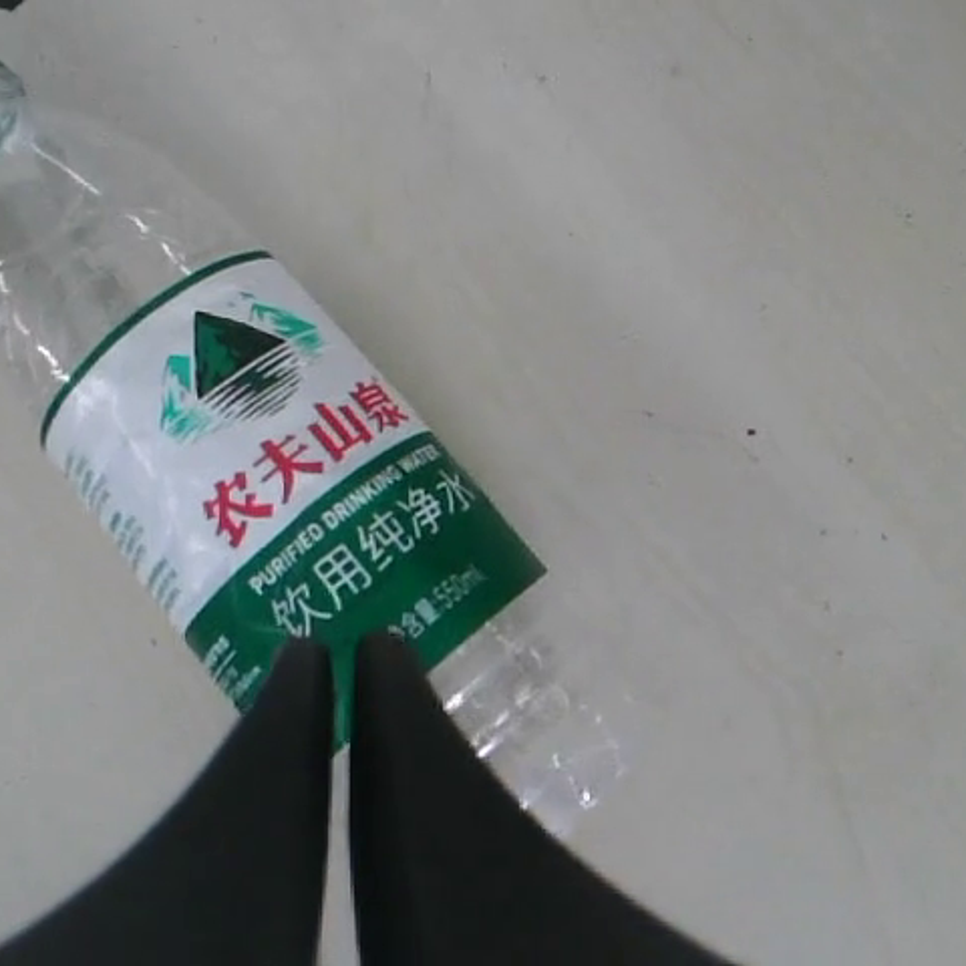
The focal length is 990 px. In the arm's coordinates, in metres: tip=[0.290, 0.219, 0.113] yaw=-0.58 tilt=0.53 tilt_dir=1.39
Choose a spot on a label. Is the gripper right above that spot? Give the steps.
Label: at (312, 524)
Where the gripper would land: (407, 662)
Error right in the picture ≈ -0.019 m
Error up in the picture ≈ 0.023 m
Picture right, in the arm's axes = (cos(yaw), sin(yaw)) = (cos(-0.58), sin(-0.58)) = (0.836, -0.548)
Picture up, in the arm's axes = (-sin(yaw), cos(yaw)) = (0.548, 0.836)
Move = error right × picture right + error up × picture up = -0.019 × (0.836, -0.548) + 0.023 × (0.548, 0.836) = (-0.003, 0.030) m
Goal = tip + move = (0.290, 0.219) + (-0.003, 0.030) = (0.287, 0.249) m
Length of the move = √((-0.003)² + 0.030²) = 0.030 m
Lined up (within 0.02 m)? 0.030 ≥ 0.02, so no
